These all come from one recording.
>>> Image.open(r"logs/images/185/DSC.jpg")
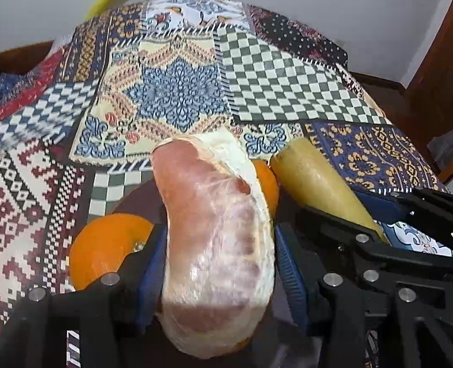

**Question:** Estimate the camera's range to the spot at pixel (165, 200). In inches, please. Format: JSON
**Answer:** {"value_in": 4.8}

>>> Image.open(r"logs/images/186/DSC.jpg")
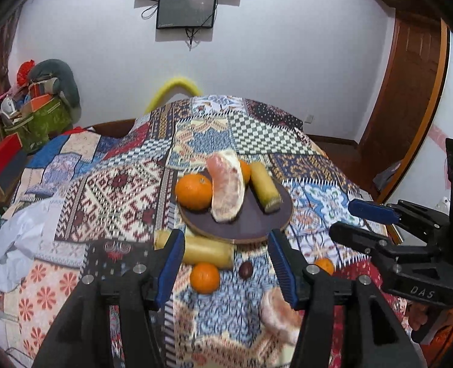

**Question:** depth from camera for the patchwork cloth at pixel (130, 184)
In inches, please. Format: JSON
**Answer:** {"value_in": 12.1}

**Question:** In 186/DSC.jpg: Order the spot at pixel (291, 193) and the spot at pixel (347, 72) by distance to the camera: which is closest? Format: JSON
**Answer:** {"value": "spot at pixel (291, 193)"}

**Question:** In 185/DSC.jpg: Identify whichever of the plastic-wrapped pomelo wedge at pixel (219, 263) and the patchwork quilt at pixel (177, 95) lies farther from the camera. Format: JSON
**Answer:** {"value": "patchwork quilt"}

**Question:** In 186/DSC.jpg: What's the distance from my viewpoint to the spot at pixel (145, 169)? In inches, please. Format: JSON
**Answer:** {"value_in": 14.0}

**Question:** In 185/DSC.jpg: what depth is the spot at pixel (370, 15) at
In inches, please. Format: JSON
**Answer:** {"value_in": 47.6}

